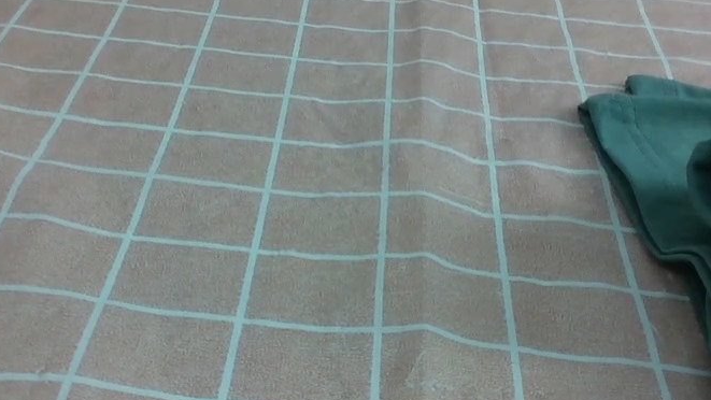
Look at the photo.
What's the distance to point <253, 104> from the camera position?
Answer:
44.8 cm
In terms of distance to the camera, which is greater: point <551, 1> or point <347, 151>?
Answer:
point <551, 1>
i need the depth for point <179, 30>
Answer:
50.4 cm
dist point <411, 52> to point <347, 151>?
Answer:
10.3 cm
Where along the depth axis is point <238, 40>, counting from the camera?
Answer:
50.1 cm
